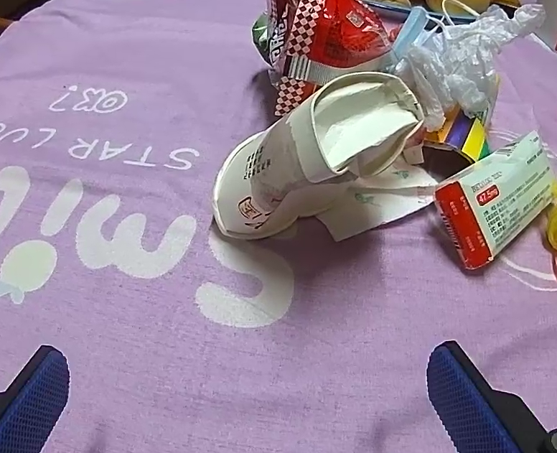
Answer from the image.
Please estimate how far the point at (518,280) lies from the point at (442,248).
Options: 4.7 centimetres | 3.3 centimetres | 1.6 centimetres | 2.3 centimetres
4.7 centimetres

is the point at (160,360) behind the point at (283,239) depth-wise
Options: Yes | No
No

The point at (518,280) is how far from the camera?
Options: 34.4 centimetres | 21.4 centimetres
21.4 centimetres

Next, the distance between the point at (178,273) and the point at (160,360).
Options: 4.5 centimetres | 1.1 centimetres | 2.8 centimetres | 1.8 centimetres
4.5 centimetres

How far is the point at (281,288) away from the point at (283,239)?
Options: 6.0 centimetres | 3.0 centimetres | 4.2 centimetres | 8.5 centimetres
3.0 centimetres

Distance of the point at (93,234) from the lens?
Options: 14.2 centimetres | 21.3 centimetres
21.3 centimetres

